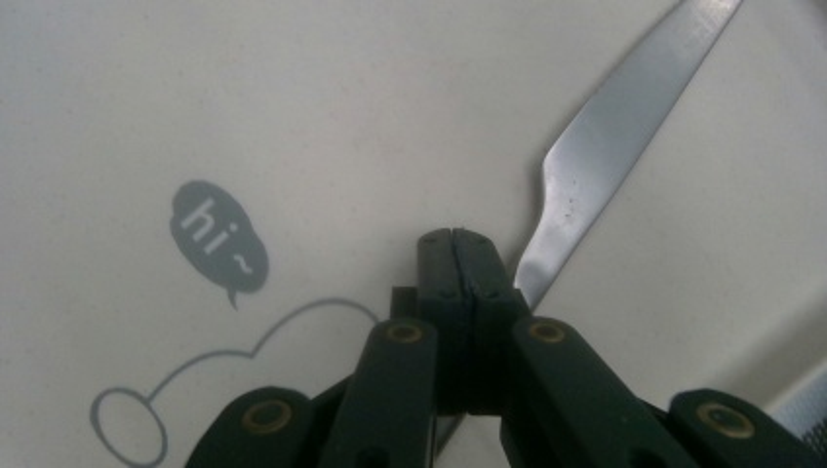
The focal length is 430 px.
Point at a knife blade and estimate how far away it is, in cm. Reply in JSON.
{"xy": [607, 147], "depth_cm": 11.6}
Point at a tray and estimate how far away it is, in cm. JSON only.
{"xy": [295, 100], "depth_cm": 11.2}
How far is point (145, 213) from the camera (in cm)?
10.7
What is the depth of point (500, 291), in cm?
7.6
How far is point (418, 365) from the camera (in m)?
0.061
